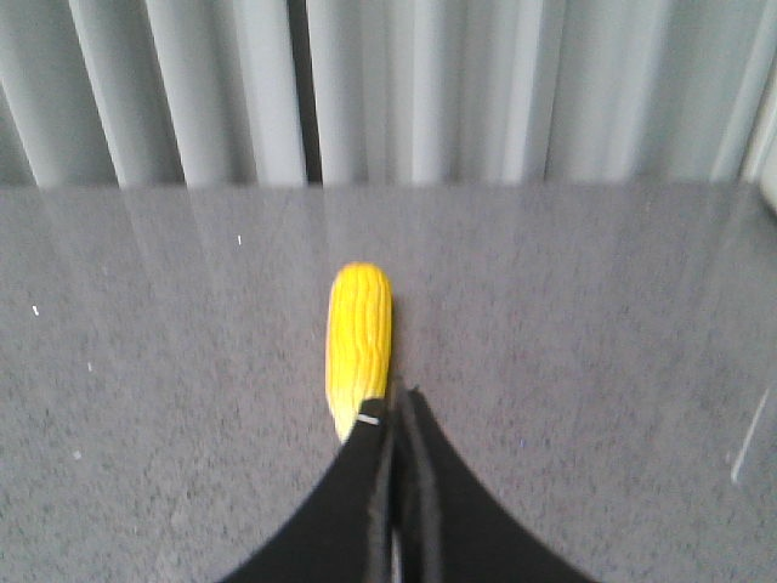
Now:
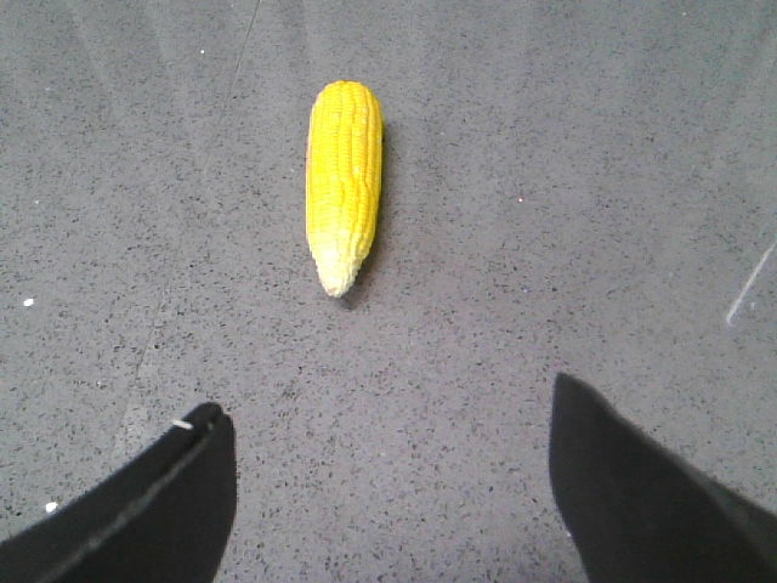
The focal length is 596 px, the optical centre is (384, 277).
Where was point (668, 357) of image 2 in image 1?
[654, 505]
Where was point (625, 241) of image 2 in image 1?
[609, 398]
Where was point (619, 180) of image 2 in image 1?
[600, 345]
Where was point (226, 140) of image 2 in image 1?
[257, 312]
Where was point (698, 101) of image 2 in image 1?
[665, 277]
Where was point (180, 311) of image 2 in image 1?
[210, 463]
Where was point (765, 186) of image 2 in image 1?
[730, 350]
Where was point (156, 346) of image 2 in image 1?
[188, 496]
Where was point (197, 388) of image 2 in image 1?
[223, 532]
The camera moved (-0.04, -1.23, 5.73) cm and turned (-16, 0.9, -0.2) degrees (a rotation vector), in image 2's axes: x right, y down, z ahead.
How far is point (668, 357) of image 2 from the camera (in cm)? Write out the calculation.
Match in image 1: (654, 505)
Lens distortion: small
Corrected for the turn = (654, 505) rotated by (16, -0.9, 0.2) degrees = (626, 328)
Shift in x = 626 - 668 = -42 px
Pixels from centre = 626 - 384 = 242 px
Depth = (focal length × move right - pixels from centre × move ahead) / shift = (596 × (-0.04) - 242 × 5.73) / (-42) = (-23.84 - 1386.66) / (-42) = -1410.5 / (-42) = 33.6 cm
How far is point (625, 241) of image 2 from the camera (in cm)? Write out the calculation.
Match in image 1: (609, 398)
Lens distortion: small
Corrected for the turn = (609, 398) rotated by (16, -0.9, 0.2) degrees = (594, 230)
Shift in x = 594 - 625 = -31 px
Pixels from centre = 594 - 384 = 210 px
Depth = (focal length × move right - pixels from centre × move ahead) / shift = (596 × (-0.04) - 210 × 5.73) / (-31) = (-23.84 - 1203.3) / (-31) = -1227.14 / (-31) = 39.6 cm
